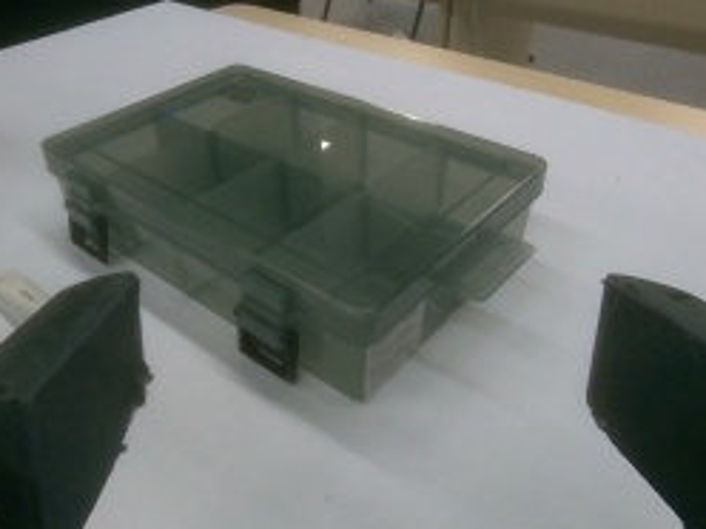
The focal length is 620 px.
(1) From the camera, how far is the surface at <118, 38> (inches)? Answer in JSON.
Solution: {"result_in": 21.4}
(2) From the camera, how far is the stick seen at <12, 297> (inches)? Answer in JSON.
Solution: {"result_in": 9.9}
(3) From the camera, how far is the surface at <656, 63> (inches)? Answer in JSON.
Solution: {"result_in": 91.9}
